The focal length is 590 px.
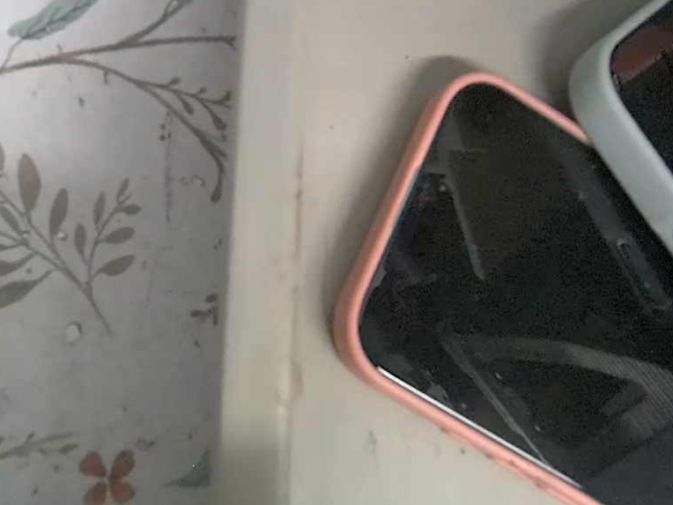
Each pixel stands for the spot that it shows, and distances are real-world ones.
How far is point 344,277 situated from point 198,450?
0.048 metres

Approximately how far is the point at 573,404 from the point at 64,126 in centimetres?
12.6

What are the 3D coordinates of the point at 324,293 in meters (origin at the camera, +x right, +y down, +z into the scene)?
(-0.004, 0.008, 0.132)

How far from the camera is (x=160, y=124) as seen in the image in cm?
13.2

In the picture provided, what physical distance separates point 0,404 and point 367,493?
3.13 inches

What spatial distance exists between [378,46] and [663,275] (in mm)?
82

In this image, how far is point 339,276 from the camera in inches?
5.28

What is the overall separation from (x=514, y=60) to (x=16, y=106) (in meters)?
0.118

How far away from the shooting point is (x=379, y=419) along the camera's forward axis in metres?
0.132

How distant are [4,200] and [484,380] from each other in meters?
0.110

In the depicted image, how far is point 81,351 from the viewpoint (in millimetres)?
121

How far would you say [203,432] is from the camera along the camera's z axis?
0.417 feet

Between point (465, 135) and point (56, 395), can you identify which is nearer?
point (56, 395)

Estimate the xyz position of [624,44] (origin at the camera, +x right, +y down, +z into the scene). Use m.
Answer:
(0.064, -0.045, 0.151)

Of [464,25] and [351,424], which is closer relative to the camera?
[351,424]

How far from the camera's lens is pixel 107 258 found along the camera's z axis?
0.409 feet

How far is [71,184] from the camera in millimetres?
124

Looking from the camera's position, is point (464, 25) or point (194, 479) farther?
point (464, 25)

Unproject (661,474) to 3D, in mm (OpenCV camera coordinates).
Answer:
(69, 45, 144)

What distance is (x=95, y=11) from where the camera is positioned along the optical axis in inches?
5.14

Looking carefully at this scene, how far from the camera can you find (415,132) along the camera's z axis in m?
0.140
